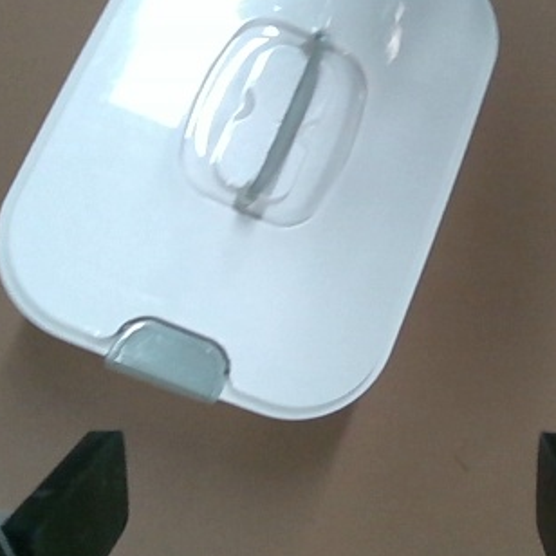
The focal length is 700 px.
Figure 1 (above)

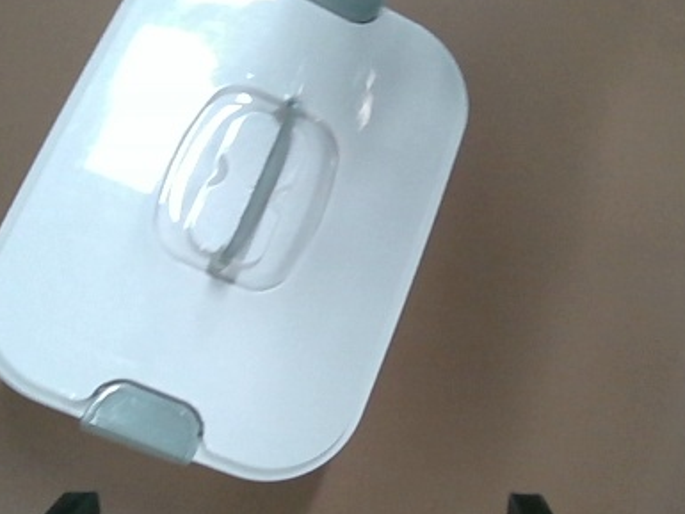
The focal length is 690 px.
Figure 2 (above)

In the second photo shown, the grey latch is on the left.
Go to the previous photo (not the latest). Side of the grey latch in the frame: left.
